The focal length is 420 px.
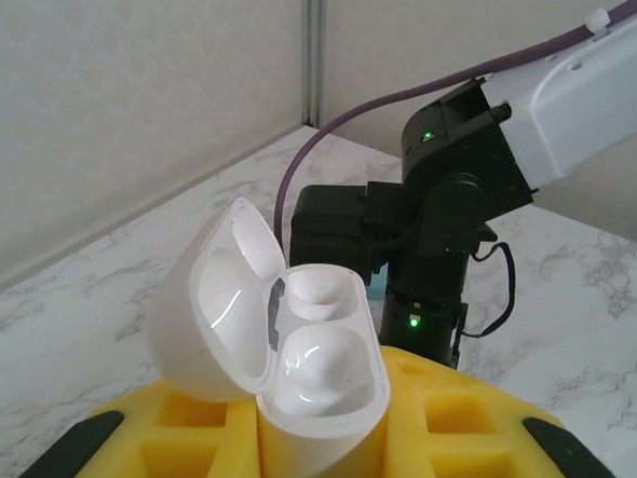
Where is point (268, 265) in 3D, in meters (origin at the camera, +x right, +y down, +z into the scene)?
(-0.012, 0.006, 0.098)

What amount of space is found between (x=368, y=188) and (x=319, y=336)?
23.9 centimetres

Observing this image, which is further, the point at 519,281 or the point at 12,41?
the point at 519,281

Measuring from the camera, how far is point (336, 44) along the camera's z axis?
82.2cm

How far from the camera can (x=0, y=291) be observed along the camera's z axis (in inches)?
19.87

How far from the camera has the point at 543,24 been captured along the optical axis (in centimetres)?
60.6

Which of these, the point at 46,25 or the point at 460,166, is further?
the point at 46,25

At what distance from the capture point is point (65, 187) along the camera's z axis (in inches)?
21.72

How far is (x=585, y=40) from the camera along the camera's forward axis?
0.213m

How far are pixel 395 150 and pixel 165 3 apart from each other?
488mm

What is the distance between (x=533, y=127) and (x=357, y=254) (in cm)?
13.2

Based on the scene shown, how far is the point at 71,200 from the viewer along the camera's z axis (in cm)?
56.8

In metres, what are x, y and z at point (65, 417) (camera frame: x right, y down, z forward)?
(-0.233, 0.164, 0.384)

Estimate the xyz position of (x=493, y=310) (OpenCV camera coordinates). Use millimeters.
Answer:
(209, 85, 502)

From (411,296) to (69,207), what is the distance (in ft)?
1.619

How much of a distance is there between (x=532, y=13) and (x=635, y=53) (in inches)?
19.69

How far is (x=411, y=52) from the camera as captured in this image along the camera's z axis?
74.0cm

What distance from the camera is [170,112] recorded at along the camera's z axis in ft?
2.107

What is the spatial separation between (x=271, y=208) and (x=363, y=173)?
0.189 metres

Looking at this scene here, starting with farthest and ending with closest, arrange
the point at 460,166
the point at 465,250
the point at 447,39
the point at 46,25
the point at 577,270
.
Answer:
the point at 447,39 > the point at 577,270 > the point at 46,25 > the point at 465,250 > the point at 460,166

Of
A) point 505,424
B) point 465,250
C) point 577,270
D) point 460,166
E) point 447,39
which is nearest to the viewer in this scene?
point 505,424

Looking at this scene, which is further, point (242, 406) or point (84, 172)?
point (84, 172)

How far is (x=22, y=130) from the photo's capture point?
48.1 cm
